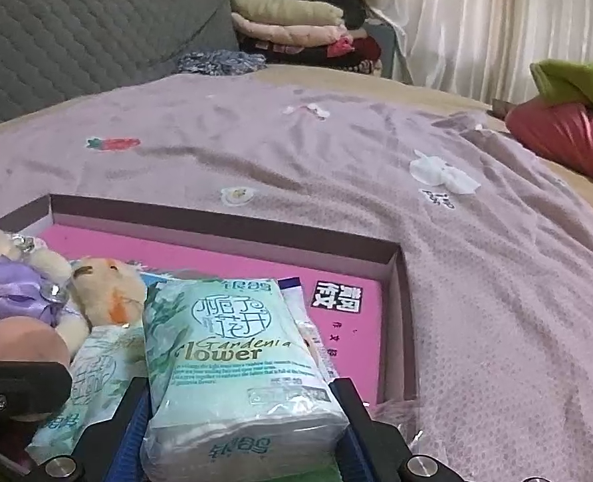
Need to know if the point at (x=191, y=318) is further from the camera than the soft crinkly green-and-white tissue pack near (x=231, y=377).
yep
